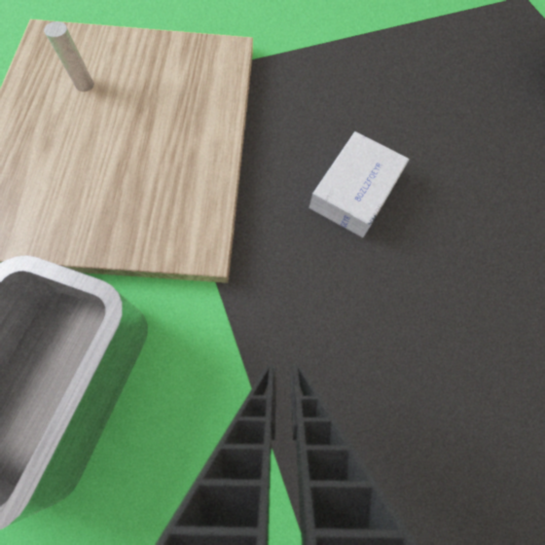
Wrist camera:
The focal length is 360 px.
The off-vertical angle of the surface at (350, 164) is 90°.
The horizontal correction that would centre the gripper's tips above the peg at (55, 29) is 9.0 in.
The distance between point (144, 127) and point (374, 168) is 5.8 in.
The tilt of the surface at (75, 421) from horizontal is 90°.
